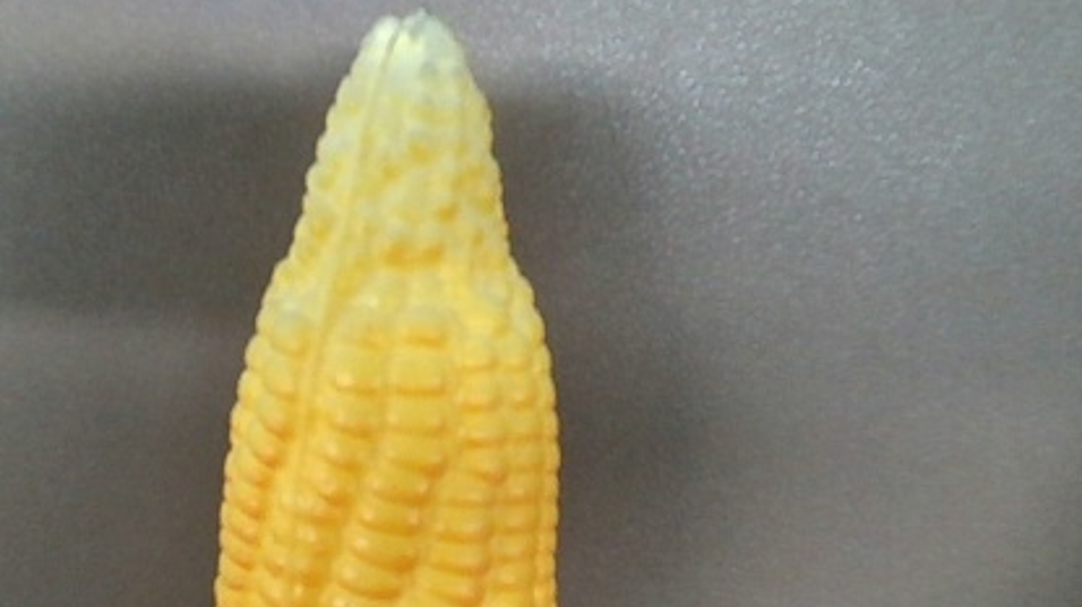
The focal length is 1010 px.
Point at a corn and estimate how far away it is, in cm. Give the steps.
Pixel: (384, 590)
Edge pixels: (223, 525), (554, 540)
Apparent span = sqrt((554 - 223)^2 + (540 - 525)^2) = 331 px
Physical span: about 4.1 cm
Distance from the camera = focal length * physical span / apparent span = 1010 * 4.1 / 331 = 12.5 cm
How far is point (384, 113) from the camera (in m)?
0.11
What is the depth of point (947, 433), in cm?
14.5
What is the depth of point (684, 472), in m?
0.15
